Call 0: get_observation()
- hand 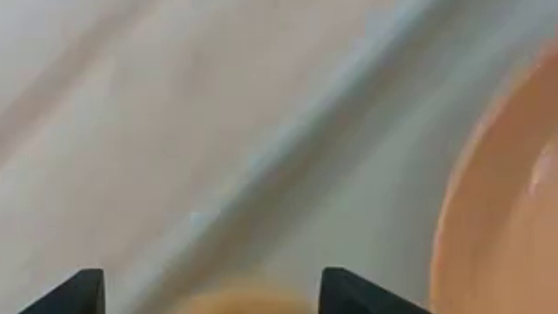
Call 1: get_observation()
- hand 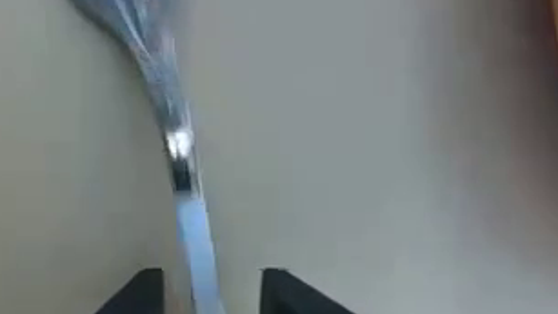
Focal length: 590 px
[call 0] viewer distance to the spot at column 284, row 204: 243 mm
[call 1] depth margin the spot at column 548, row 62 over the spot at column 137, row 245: 49 mm
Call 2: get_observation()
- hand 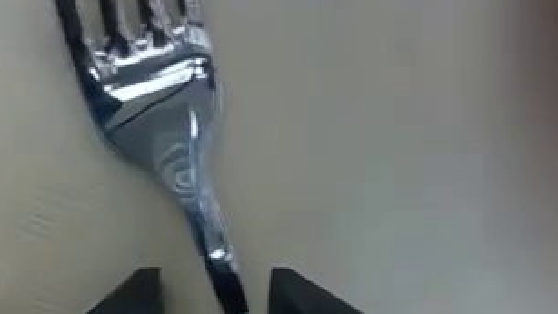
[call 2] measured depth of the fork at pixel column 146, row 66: 93 mm
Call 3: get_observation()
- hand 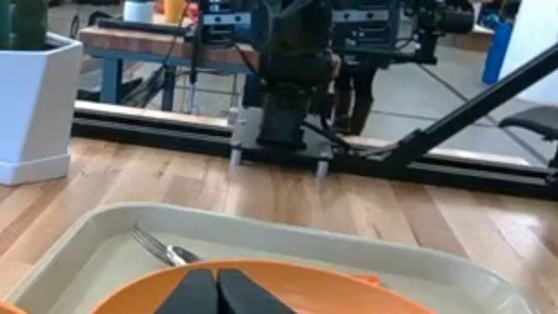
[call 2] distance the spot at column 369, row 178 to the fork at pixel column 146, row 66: 45 mm
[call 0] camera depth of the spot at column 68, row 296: 84 mm
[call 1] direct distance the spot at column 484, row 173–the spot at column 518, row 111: 17 mm
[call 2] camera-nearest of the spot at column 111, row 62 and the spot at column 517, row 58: the spot at column 111, row 62
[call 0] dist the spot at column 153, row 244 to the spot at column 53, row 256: 44 mm
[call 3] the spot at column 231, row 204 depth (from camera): 612 mm
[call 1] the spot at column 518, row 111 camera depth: 148 mm
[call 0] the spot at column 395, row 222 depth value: 248 mm
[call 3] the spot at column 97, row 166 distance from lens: 652 mm
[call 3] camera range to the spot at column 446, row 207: 695 mm
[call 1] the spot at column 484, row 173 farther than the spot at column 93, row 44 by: 50 mm
